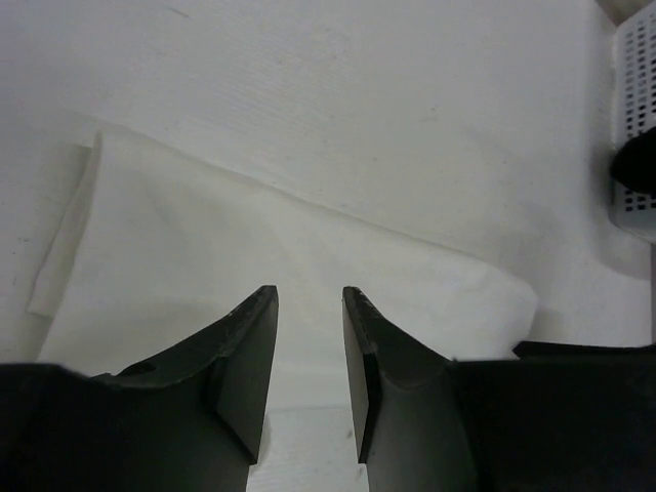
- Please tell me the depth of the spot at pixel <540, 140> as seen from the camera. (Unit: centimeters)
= 40.5
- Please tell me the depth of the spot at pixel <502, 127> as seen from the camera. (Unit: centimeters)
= 36.4
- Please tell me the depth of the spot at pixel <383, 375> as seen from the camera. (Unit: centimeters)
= 6.8
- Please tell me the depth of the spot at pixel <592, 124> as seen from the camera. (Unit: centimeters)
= 48.5
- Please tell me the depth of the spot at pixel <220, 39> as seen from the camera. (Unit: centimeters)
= 20.8
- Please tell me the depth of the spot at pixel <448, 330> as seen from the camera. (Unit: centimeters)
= 30.6
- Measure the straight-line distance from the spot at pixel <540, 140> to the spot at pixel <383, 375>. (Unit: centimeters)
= 42.2
